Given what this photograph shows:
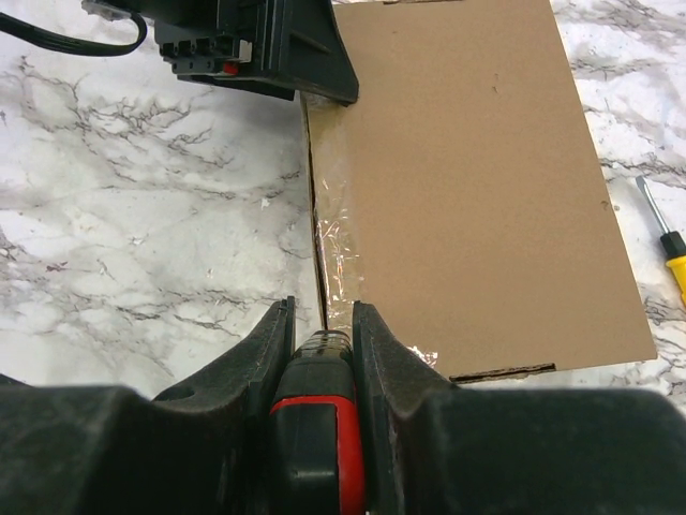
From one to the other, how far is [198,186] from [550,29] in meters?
0.273

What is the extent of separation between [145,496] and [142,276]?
0.281 m

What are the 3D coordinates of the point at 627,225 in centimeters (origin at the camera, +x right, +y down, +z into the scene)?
(21.6, -2.7, 32.0)

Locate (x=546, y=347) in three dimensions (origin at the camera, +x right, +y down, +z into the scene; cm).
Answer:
(10.8, 4.7, 22.6)

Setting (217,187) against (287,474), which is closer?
(287,474)

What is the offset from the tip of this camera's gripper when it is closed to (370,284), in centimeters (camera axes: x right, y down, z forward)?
(1.9, -0.6, 8.5)

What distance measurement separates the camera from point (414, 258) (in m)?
0.239

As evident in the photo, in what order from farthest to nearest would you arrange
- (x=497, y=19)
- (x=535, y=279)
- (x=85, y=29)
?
1. (x=85, y=29)
2. (x=497, y=19)
3. (x=535, y=279)

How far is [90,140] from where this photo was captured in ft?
1.056

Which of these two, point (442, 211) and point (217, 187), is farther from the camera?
point (217, 187)

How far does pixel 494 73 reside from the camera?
0.895ft

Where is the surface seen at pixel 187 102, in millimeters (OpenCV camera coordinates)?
(-127, -126, 334)

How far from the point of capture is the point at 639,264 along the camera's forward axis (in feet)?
1.021

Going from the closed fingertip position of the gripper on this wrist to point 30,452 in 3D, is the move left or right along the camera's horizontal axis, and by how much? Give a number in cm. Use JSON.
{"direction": "left", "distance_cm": 1.8}

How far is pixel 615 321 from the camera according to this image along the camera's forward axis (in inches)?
9.10

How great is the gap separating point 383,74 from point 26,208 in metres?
0.274

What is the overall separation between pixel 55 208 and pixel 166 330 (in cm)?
12.7

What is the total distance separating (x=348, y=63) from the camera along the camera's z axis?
0.253 metres

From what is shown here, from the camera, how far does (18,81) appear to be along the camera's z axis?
0.333 meters

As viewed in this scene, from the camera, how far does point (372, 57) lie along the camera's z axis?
0.909 feet

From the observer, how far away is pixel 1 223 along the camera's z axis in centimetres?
30.1

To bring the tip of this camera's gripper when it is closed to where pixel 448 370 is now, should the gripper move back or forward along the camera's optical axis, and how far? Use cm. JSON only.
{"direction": "forward", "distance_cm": 7.3}

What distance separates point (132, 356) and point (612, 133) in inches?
15.93

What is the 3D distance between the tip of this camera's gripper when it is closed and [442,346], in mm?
99

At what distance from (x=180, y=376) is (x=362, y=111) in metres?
0.209

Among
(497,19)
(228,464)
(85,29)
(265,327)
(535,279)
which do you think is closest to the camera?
(228,464)
